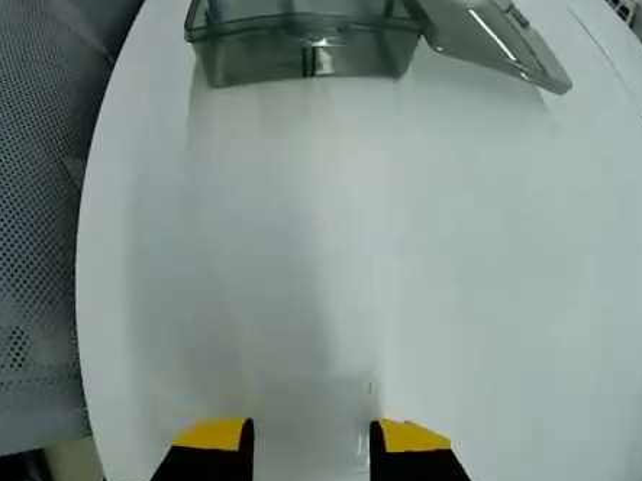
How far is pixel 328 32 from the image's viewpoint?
11.9cm

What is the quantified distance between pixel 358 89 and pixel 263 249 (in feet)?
0.338

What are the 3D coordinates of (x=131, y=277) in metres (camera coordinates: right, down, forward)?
(-0.089, 0.015, 0.123)

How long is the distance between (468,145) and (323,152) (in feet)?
0.263

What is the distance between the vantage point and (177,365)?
114 mm

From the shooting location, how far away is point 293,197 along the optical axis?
136 mm

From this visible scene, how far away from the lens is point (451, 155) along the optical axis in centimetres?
14.7

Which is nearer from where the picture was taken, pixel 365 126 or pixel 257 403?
pixel 257 403

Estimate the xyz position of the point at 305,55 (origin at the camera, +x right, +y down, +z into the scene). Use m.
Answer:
(-0.007, -0.094, 0.135)

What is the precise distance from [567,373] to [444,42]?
0.619 ft

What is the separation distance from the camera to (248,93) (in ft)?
0.497

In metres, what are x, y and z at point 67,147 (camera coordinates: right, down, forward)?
(-0.181, -0.077, 0.159)

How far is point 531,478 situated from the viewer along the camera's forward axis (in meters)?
0.102

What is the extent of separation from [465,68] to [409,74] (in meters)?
0.048

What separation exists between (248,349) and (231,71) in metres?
0.138

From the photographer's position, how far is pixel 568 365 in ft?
0.394

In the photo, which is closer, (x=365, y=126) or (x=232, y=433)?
(x=232, y=433)

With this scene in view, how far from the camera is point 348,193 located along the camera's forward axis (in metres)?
0.138

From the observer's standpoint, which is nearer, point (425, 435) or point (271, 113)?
point (425, 435)

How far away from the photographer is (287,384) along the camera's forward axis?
11.5 centimetres

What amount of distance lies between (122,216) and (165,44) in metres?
0.135
